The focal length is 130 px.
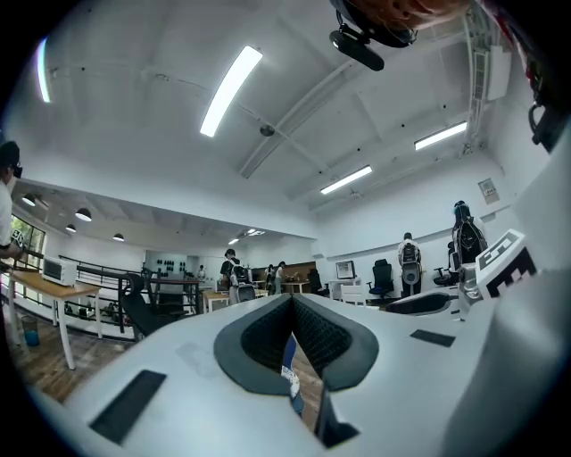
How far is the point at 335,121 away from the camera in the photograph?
194.5 cm

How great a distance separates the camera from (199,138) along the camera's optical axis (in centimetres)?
203.6

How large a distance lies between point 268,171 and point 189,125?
1947 millimetres

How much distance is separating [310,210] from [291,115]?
3.044 metres

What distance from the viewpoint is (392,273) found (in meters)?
2.846

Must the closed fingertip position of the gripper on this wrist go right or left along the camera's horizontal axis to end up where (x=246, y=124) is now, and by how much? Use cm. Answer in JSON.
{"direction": "left", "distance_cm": 72.3}

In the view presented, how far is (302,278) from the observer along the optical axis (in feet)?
16.310

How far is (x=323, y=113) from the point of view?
1.818m

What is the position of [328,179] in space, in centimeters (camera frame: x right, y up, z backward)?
(106.6, 127.2, -336.4)

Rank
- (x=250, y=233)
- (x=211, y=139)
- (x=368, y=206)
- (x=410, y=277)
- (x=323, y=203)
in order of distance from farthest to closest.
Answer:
1. (x=250, y=233)
2. (x=323, y=203)
3. (x=368, y=206)
4. (x=211, y=139)
5. (x=410, y=277)

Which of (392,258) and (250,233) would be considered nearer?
(392,258)

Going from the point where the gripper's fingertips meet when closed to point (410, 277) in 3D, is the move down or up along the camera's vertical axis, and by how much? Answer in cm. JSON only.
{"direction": "down", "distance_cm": 81.5}

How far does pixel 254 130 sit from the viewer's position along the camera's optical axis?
81.81 inches

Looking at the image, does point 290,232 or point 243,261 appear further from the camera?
point 243,261

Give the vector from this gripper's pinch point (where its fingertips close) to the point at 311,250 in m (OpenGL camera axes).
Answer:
(0.802, -0.713, -4.451)

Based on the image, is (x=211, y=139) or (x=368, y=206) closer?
(x=211, y=139)

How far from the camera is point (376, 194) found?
10.863 feet

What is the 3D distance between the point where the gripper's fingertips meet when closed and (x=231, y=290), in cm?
229.5

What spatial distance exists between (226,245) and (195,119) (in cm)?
486.1

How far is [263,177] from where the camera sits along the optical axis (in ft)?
10.860

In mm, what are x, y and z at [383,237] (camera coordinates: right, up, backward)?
(2477, -255, -3103)

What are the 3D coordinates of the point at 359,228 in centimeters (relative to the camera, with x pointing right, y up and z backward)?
(202.9, 0.2, -361.2)

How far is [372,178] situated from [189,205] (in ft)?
13.939

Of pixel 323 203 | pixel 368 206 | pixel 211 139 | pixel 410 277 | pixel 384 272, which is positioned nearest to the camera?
pixel 410 277

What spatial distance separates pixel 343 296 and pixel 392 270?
7.102 feet

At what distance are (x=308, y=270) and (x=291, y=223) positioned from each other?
6.896ft

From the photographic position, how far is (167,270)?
14.490ft
